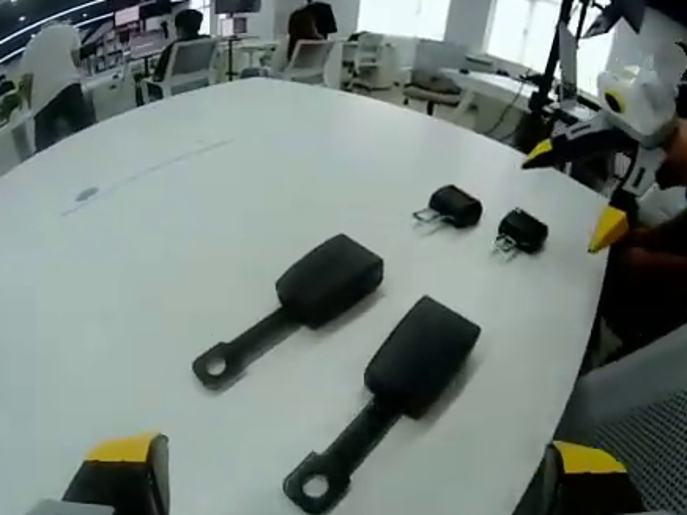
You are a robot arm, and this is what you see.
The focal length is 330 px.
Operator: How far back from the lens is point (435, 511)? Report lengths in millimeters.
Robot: 138 mm
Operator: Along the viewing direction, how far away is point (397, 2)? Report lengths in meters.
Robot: 3.819 m
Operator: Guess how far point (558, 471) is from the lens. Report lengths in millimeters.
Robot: 67 mm
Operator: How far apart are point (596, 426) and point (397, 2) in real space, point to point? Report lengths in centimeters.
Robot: 537.7 cm
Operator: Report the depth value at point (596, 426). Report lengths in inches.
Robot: 6.3 in
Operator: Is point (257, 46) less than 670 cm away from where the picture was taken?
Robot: yep
